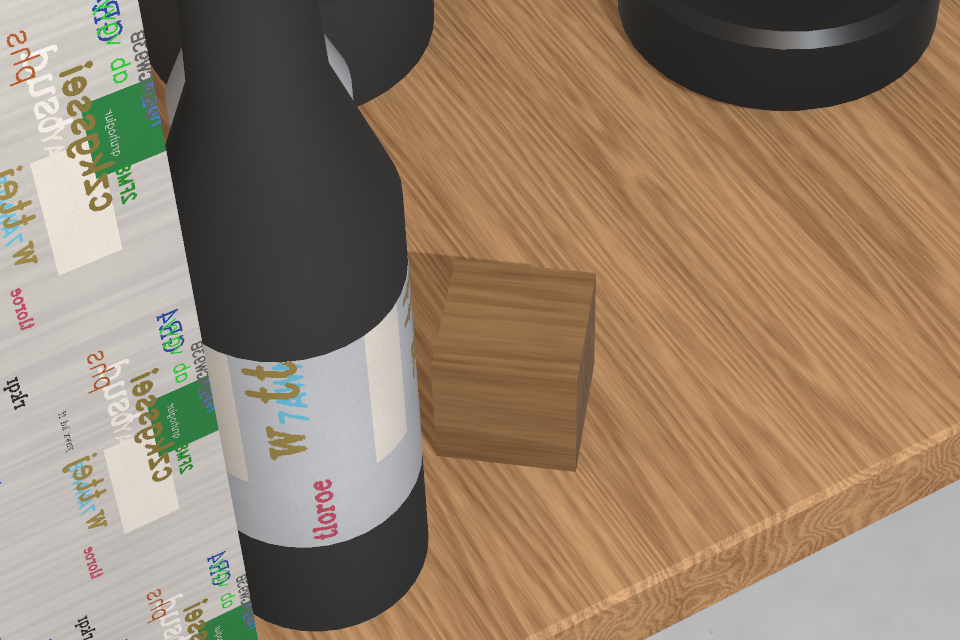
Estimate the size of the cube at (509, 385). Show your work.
Real span ≈ 5.7 cm
Opposite edges: (501, 462), (523, 266)
Span in pixels = √((523 - 501)² + (462 - 266)²) = 197 px
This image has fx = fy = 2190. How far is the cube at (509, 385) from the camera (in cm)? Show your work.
Depth = focal length · real span / span in pixels = 2190 · 5.7 / 197 = 63.4 cm
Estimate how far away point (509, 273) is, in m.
0.63
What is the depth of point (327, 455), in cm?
54.1
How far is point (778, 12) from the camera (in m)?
0.71
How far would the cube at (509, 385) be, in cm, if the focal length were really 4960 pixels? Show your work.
Depth = focal length · real span / span in pixels = 4960 · 5.7 / 197 = 143.5 cm
